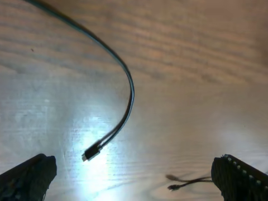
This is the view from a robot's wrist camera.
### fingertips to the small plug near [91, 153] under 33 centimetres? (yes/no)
Yes

